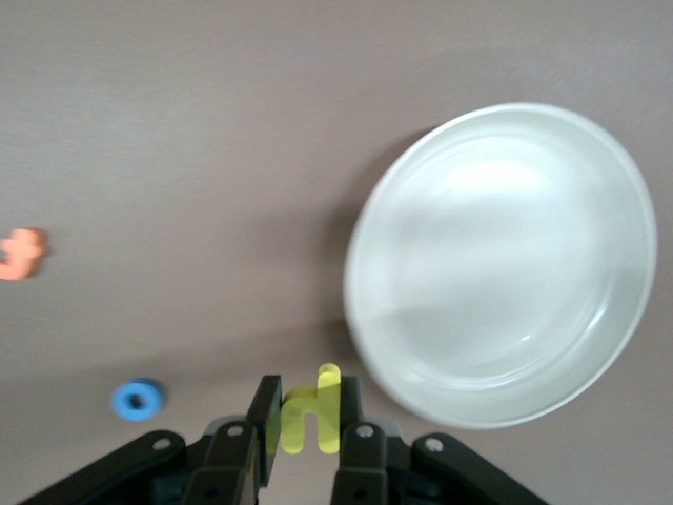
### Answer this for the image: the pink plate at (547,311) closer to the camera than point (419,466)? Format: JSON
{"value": null}

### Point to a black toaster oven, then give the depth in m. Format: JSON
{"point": null, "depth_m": null}

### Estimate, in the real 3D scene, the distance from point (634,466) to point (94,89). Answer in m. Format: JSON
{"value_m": 0.450}

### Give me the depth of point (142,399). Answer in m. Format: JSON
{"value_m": 0.247}

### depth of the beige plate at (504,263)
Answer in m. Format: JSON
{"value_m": 0.260}

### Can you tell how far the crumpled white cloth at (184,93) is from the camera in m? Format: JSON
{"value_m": null}

